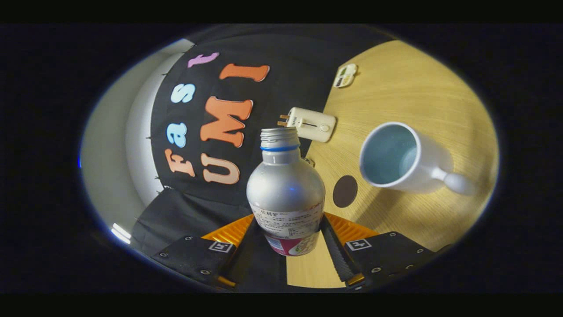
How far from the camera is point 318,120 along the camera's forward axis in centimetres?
46.0

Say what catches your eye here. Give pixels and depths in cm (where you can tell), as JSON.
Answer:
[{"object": "cream power adapter", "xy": [313, 124], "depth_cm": 46.8}, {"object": "bottle", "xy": [285, 193], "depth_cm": 9.4}, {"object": "small card", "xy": [345, 75]}, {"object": "white cup", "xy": [403, 158]}, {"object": "dark round coaster", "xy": [344, 191]}, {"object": "slanted wooden worktop", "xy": [409, 83]}]

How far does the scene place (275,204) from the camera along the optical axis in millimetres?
95

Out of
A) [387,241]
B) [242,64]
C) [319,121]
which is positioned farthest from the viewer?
[242,64]

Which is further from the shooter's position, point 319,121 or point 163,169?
point 163,169

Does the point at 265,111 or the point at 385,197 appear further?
the point at 265,111

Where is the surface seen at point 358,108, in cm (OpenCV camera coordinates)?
(19.3, -16.8, 31.6)

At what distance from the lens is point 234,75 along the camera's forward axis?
24.36 inches

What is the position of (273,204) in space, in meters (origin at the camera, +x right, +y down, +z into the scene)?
(-0.008, 0.031, 0.095)

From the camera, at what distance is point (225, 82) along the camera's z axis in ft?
2.115

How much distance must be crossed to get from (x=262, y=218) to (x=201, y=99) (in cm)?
93.6

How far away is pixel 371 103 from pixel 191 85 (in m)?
0.962

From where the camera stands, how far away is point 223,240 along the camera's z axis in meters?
0.085

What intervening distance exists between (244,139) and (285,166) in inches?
33.85

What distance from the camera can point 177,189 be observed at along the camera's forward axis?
4.094ft

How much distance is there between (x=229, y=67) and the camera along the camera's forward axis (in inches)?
23.05

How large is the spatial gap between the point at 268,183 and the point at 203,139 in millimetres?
1005

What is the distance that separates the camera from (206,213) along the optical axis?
1.246m
